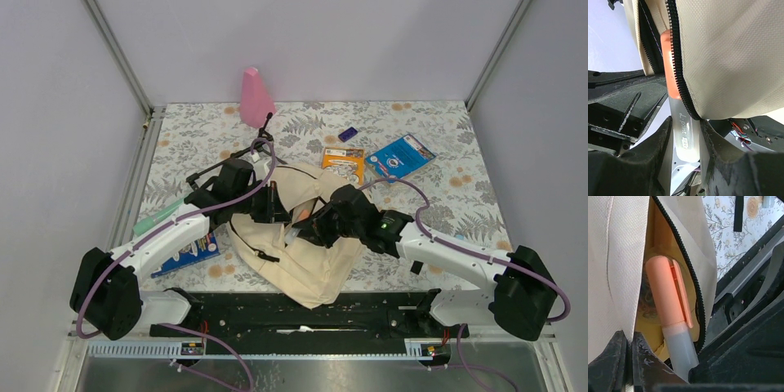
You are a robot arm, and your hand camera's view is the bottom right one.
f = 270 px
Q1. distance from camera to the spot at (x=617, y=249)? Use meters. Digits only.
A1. 0.153

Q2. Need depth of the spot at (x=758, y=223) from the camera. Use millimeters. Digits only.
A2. 529

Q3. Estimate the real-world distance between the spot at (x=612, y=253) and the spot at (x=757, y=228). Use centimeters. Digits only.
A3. 42.7

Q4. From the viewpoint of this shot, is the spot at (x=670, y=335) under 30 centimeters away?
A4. Yes.

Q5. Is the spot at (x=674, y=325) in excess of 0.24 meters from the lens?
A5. No.

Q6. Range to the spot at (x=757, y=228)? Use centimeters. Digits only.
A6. 53.2

